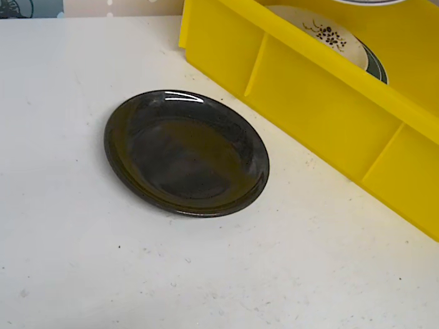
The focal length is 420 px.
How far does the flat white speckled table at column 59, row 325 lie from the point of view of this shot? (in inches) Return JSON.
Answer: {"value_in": 11}
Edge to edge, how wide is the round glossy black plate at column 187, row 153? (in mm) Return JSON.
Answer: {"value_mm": 149}
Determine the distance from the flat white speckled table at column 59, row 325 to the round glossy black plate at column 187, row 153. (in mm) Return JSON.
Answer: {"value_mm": 186}
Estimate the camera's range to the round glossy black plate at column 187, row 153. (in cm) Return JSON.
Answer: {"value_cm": 39}
